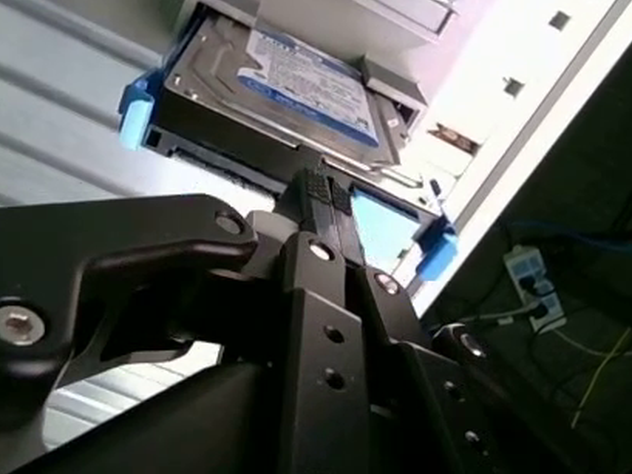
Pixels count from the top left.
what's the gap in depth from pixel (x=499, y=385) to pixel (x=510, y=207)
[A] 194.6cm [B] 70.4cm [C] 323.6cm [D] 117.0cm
D
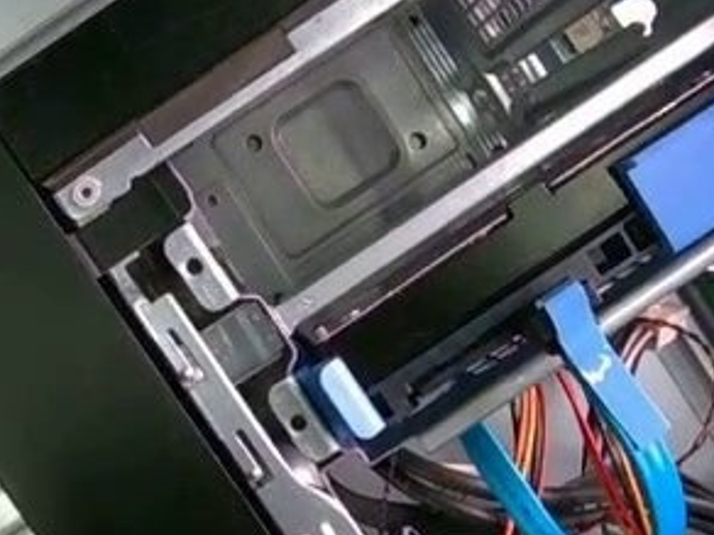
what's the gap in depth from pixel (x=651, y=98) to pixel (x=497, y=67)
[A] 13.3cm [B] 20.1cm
A
